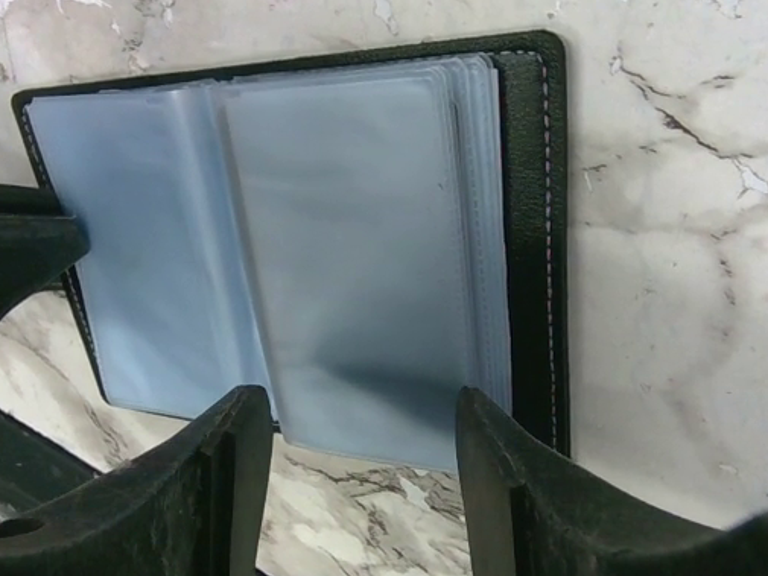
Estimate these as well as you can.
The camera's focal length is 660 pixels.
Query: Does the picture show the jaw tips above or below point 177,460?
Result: Above.
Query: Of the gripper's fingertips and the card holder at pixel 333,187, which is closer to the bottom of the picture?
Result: The gripper's fingertips.
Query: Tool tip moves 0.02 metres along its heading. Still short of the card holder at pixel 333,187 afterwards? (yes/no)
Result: Yes.
